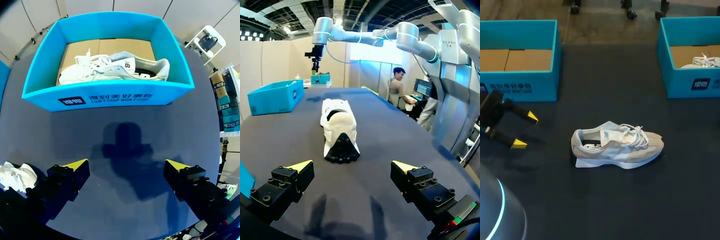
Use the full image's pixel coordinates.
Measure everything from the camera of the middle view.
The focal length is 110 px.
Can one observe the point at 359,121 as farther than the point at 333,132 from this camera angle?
Yes

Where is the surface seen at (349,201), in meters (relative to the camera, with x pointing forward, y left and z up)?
(0.157, 0.018, -0.155)

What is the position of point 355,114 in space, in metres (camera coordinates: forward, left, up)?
(0.517, 0.023, 0.028)

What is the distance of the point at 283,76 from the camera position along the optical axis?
203.1 cm

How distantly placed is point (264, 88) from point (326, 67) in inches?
76.63

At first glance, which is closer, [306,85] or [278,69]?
[306,85]

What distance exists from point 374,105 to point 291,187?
644mm

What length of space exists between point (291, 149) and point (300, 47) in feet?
9.24

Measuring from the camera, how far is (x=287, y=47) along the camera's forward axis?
5.771 feet

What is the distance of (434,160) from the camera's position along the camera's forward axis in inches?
10.47

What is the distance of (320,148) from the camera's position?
27.9 centimetres

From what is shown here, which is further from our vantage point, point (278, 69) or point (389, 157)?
point (278, 69)

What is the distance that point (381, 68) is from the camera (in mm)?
2186

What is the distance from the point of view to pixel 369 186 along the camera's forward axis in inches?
7.58

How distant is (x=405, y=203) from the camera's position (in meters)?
0.15

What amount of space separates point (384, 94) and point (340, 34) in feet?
6.75

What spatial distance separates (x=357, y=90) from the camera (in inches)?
40.62
